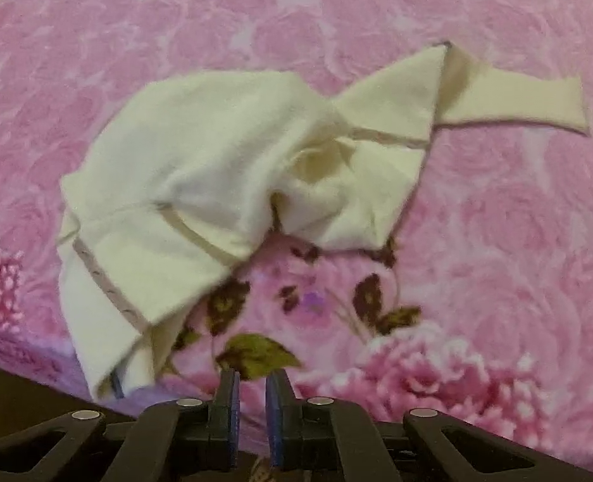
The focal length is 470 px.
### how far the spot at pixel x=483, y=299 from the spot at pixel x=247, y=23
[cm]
That's roughly 54.0 cm.

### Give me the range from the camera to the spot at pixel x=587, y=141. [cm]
Maybe 46.8 cm.

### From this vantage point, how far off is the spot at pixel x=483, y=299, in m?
About 0.413 m.

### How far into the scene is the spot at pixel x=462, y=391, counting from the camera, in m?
That's 0.381 m.

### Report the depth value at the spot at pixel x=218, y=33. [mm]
Approximately 690 mm.

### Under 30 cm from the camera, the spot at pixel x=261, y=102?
no

